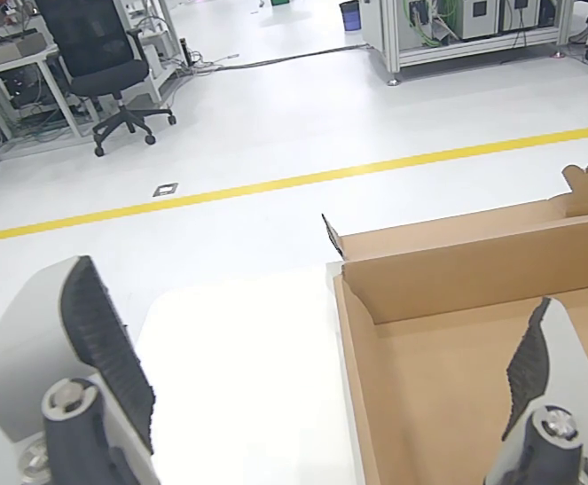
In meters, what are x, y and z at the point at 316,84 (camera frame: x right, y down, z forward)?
(0.163, -1.144, 3.166)

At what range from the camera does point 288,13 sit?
4.94m

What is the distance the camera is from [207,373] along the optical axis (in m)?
0.40

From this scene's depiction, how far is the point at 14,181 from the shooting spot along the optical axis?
2932mm

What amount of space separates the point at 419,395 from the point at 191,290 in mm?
290

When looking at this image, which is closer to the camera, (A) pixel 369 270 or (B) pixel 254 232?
(A) pixel 369 270

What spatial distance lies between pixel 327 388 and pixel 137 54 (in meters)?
3.24

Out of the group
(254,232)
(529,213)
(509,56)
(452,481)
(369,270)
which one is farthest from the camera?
(509,56)

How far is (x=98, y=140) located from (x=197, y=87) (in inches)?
42.34

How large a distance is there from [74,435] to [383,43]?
3.10 meters

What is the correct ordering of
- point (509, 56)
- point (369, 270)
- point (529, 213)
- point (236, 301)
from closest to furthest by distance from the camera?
point (369, 270), point (236, 301), point (529, 213), point (509, 56)

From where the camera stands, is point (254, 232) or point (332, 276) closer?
point (332, 276)

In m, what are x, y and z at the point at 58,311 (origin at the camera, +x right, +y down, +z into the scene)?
(-0.052, 0.015, 0.093)

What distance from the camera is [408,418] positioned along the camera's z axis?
1.017 ft

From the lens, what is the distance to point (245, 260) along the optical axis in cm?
170.8

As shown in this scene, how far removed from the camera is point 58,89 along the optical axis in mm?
3121

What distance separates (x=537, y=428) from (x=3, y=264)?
2.47 meters

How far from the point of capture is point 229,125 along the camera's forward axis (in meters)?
2.89

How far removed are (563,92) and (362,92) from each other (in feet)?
3.94

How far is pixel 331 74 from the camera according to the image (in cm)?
328.1

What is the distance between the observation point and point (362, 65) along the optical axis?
328.8 cm

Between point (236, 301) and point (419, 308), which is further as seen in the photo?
point (236, 301)

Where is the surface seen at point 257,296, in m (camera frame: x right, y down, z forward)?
(-0.040, 0.060, 0.468)
